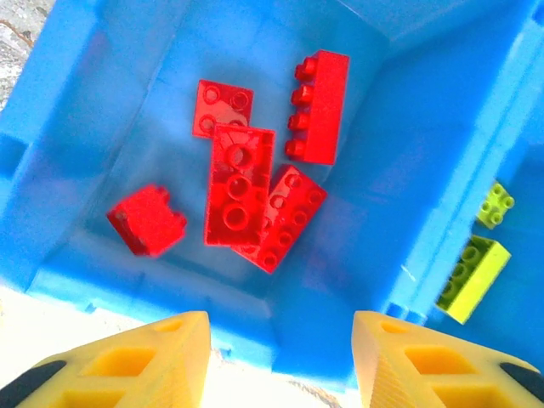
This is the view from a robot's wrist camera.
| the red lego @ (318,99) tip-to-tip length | 0.063 metres. |
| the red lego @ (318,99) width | 0.032 metres. |
